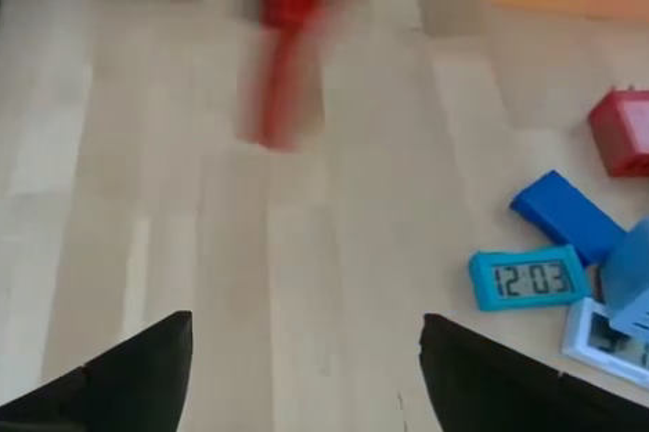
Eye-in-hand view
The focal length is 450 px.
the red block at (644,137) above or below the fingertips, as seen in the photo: above
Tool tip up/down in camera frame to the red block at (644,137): up
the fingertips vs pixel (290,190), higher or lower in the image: lower
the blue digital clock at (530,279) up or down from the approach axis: down
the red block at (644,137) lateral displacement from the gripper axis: 24 cm to the right
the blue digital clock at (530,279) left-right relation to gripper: right
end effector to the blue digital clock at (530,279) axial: 16 cm
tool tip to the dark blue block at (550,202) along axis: 19 cm
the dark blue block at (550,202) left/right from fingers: 18 cm to the right
